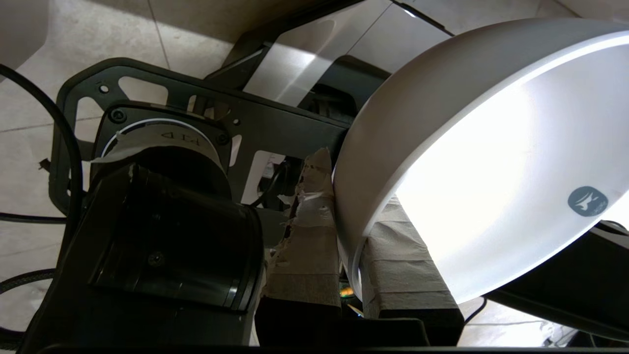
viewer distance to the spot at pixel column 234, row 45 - 66.2 centimeters
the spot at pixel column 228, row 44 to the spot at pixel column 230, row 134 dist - 45.8 centimeters
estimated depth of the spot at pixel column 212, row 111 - 28.6 centimeters
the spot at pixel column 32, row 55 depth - 58.5 centimeters
